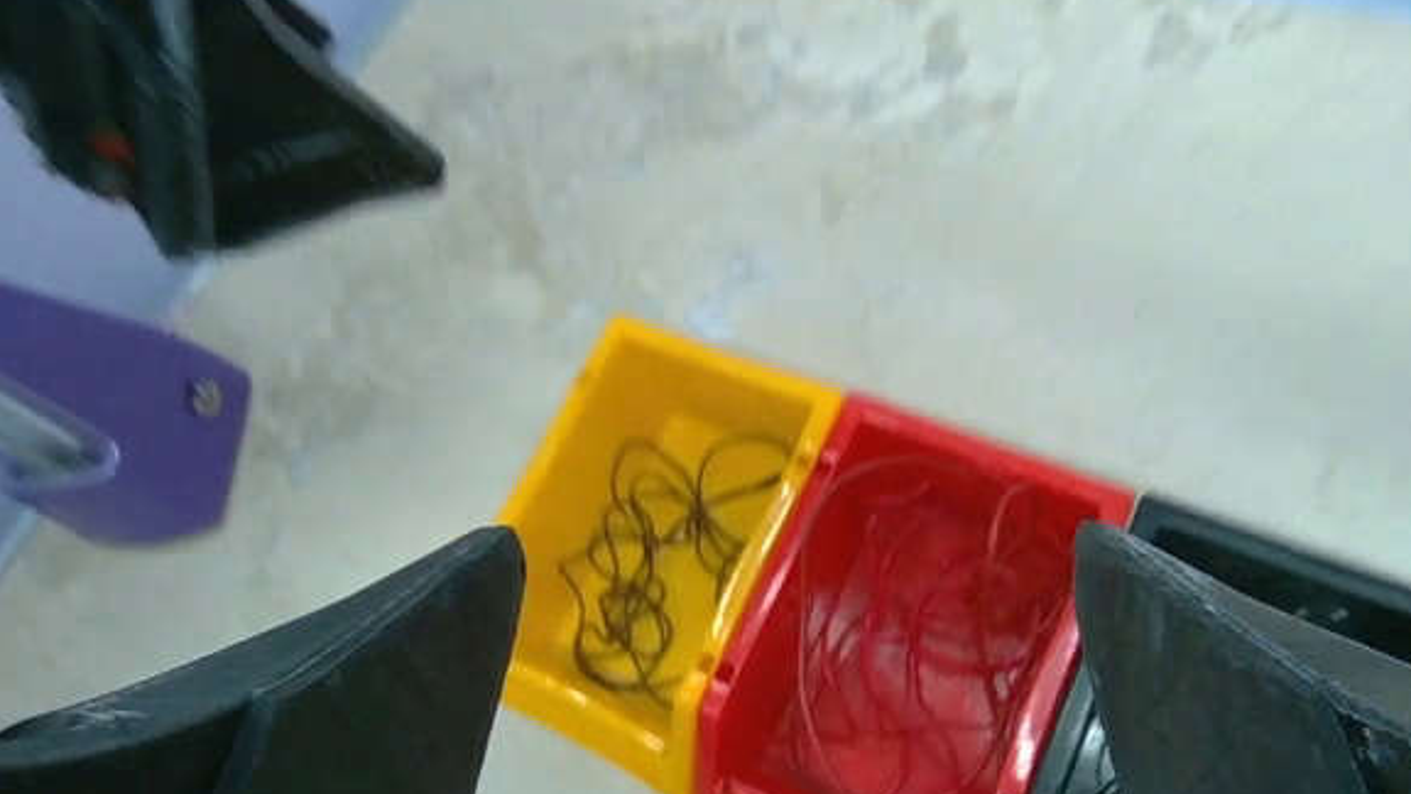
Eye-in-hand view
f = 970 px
(1) how long is the yellow bin near (660, 488) actually, not in the image
Solution: 18.0 centimeters
(2) distance from camera to the red tray near (758, 790)?
Solution: 38.3 centimeters
(3) Tell me the distance from the camera to the yellow bin near (660, 488).
Solution: 48.4 centimeters
